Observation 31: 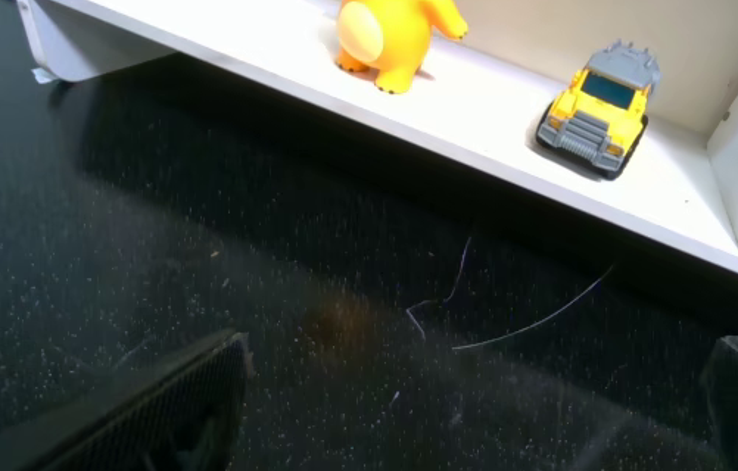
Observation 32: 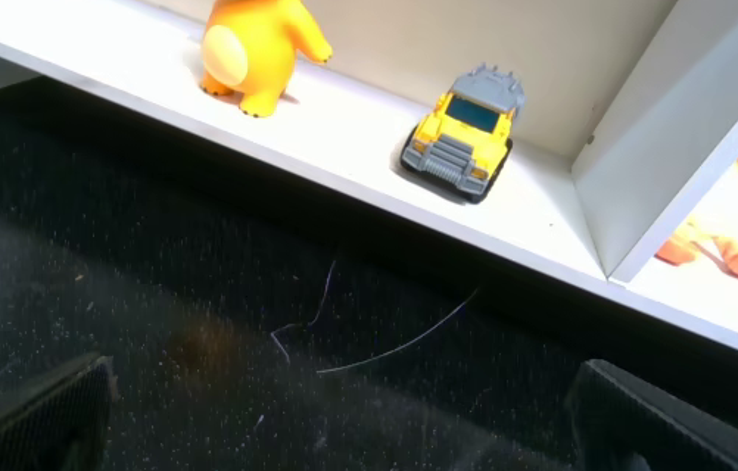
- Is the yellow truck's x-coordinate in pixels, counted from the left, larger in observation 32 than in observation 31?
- no
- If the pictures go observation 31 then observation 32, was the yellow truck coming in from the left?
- no
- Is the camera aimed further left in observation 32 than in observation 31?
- no
